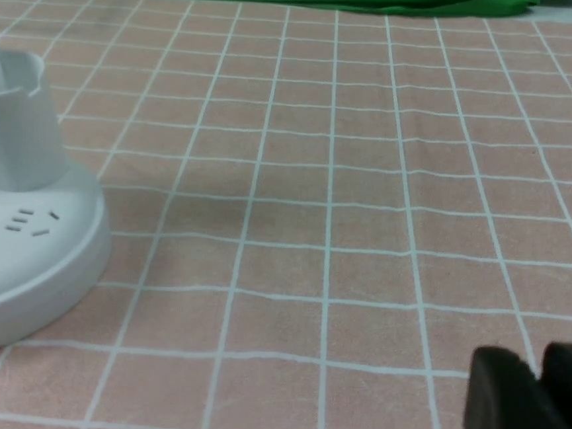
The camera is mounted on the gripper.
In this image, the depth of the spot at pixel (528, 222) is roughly 354 millimetres.
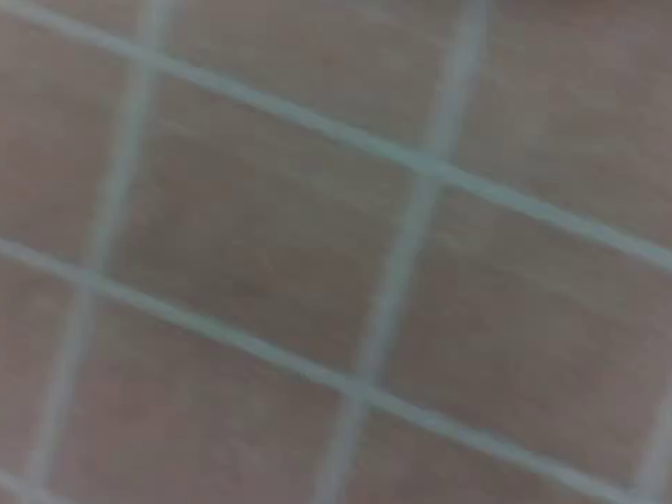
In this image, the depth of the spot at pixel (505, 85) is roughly 205 millimetres.
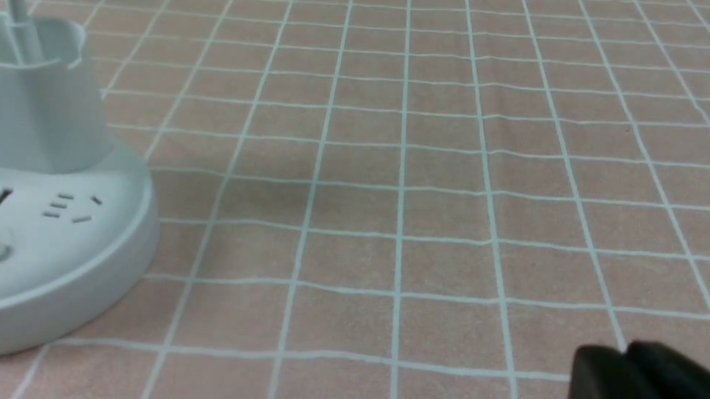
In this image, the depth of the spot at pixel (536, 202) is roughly 356 millimetres.
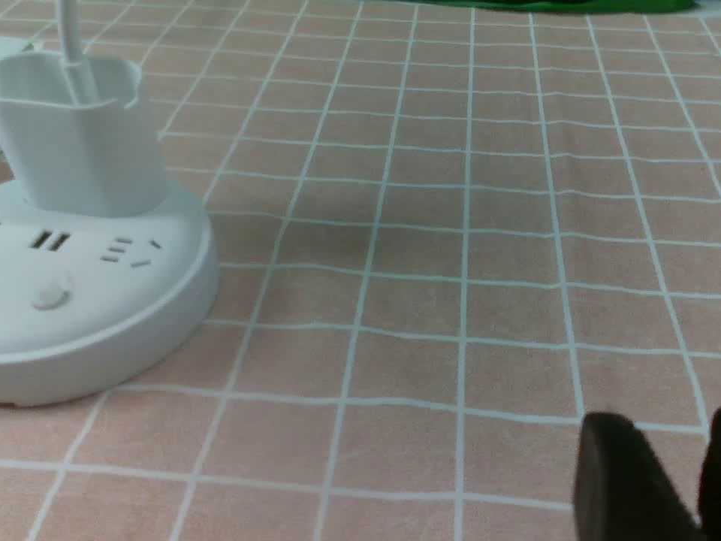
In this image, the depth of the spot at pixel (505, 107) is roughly 457 millimetres.
